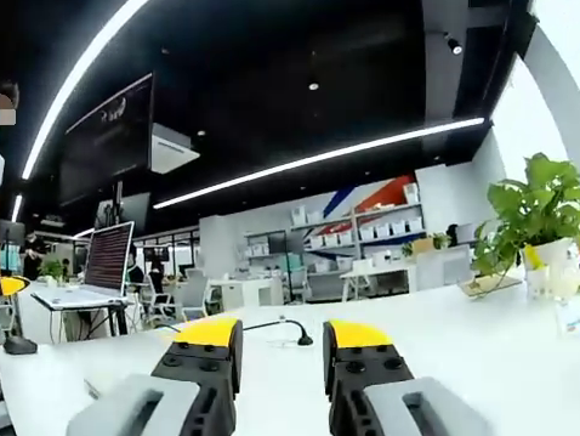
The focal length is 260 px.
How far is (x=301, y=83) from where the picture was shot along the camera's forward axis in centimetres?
270.3

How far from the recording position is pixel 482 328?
372 mm

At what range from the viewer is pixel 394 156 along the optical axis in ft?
15.071

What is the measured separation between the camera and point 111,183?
0.693 metres

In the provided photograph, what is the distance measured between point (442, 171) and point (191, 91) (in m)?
4.679

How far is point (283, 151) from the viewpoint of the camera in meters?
4.222

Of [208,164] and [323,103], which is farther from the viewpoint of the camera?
[208,164]

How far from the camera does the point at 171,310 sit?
363.4 cm

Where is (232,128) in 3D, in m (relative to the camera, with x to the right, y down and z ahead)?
(-0.811, -1.263, 3.392)

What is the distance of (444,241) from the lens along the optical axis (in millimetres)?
2684

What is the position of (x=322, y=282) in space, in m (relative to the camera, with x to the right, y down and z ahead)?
(0.662, 1.327, 5.140)

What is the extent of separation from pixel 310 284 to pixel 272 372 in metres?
4.972

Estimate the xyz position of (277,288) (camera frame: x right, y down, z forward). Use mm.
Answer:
(-220, 1235, 4372)

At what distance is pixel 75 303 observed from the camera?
47.4cm

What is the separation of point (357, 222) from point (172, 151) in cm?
374.7

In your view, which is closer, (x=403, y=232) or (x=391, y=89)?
(x=391, y=89)

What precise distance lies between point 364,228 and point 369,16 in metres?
3.962

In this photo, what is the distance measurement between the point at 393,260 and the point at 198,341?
10.985ft

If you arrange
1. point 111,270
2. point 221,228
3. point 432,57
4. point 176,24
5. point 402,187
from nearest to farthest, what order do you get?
1. point 111,270
2. point 176,24
3. point 432,57
4. point 402,187
5. point 221,228

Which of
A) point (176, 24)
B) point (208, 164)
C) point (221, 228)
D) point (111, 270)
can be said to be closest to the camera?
point (111, 270)

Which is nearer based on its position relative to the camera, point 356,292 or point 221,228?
point 356,292

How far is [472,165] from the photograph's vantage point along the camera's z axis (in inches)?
164.16

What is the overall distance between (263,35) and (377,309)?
2.393m
